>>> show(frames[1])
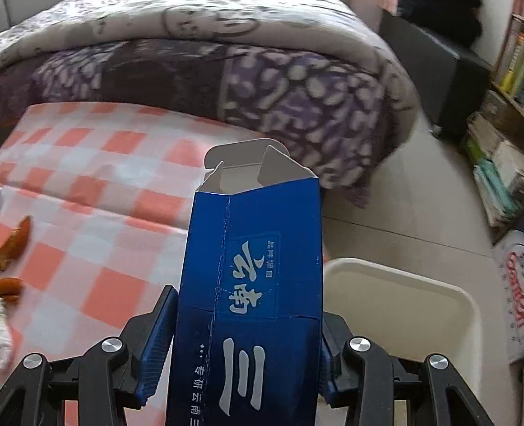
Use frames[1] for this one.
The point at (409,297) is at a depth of 28.6 cm.
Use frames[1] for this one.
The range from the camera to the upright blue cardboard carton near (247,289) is 9.6 cm.
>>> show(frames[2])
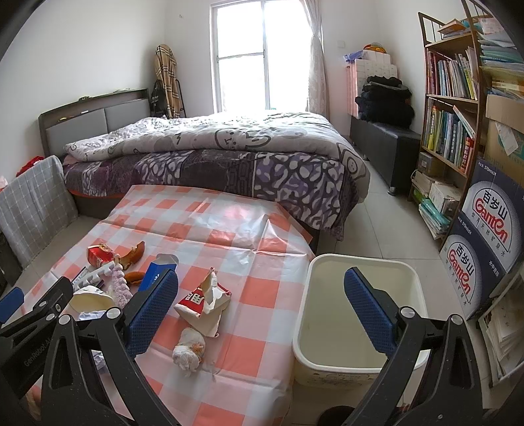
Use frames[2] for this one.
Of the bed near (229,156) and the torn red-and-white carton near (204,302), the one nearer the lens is the torn red-and-white carton.
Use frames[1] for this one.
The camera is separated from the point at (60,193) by 31.3 cm.
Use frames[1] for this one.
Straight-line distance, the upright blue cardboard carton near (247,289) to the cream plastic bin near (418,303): 28.6 cm.
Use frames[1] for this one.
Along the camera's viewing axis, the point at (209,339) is 9.1 cm out.
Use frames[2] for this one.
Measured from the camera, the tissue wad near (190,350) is 19.6 cm away.
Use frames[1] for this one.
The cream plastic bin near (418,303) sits 28.7 cm from the camera.
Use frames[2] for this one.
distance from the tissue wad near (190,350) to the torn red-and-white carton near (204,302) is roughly 7.1 cm
